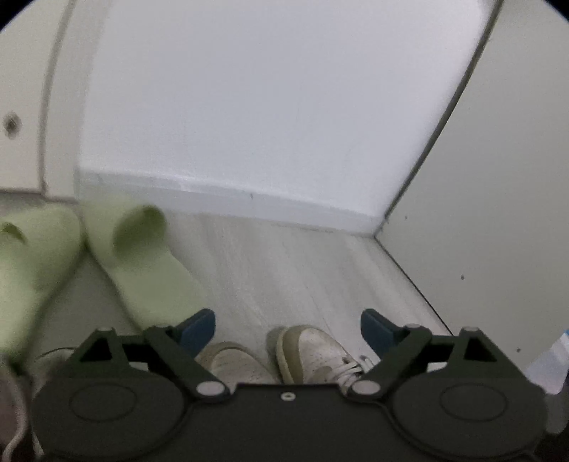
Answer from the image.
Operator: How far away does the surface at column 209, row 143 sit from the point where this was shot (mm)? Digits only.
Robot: 431
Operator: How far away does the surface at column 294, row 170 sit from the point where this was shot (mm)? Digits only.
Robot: 538
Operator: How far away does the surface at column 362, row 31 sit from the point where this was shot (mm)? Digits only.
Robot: 372
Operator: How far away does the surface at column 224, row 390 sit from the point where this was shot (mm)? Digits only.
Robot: 56
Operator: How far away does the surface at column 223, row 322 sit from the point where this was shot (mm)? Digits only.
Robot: 313
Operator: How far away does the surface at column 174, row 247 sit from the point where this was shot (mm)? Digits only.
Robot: 388
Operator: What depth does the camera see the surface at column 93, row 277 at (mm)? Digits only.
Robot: 266
